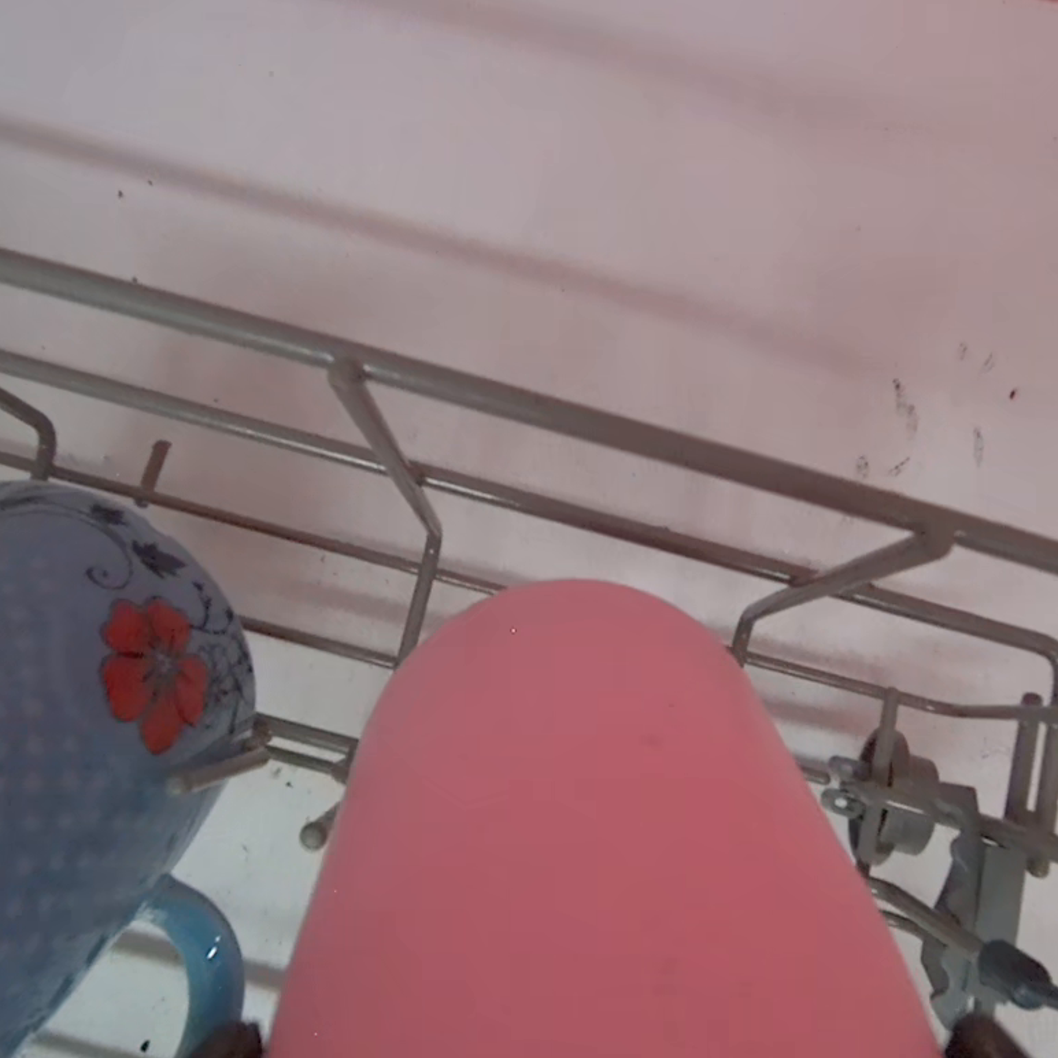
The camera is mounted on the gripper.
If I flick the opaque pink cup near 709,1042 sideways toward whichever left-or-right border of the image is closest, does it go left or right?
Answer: right
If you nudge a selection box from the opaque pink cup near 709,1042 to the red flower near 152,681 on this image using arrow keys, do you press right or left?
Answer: left
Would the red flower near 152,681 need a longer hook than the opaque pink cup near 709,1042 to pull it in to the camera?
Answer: yes
